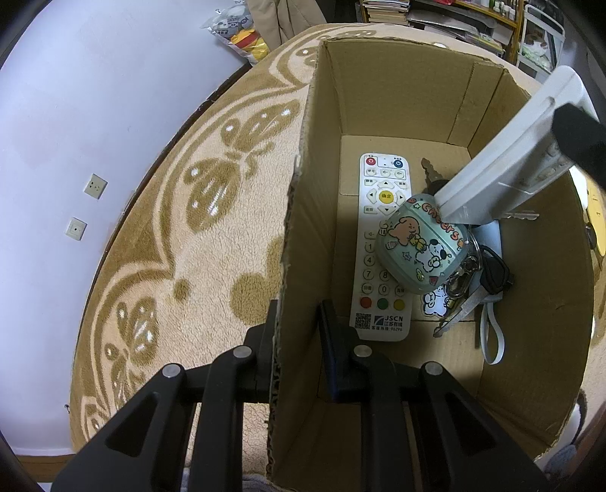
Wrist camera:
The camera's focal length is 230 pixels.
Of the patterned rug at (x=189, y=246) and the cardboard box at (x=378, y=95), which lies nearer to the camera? the cardboard box
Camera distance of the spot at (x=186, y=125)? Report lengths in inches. approx. 35 inches
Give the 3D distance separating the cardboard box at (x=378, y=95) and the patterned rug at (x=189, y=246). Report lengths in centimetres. approx. 23 centimetres
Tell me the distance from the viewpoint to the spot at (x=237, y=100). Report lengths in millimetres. approx. 296 millimetres
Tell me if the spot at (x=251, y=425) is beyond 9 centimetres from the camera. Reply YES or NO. YES
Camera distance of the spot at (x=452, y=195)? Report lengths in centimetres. approx. 10 centimetres
